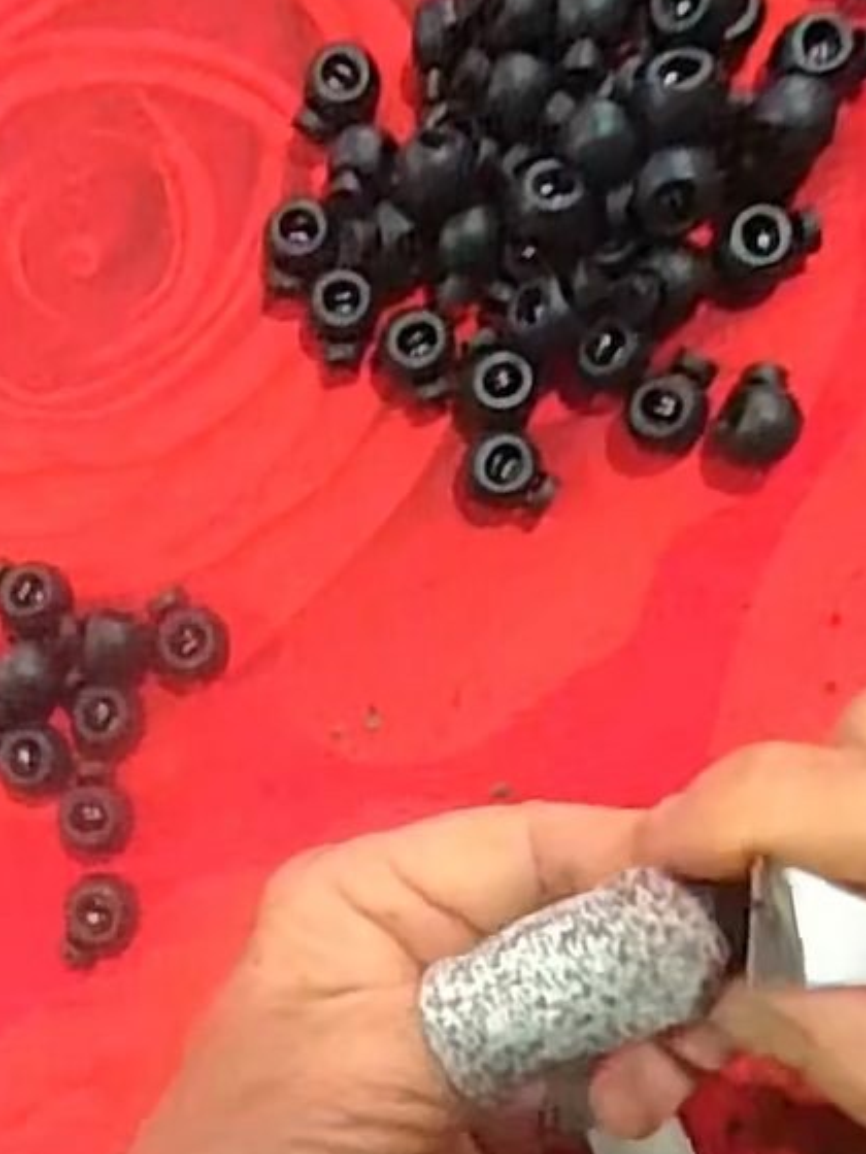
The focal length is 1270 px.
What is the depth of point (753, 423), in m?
0.236
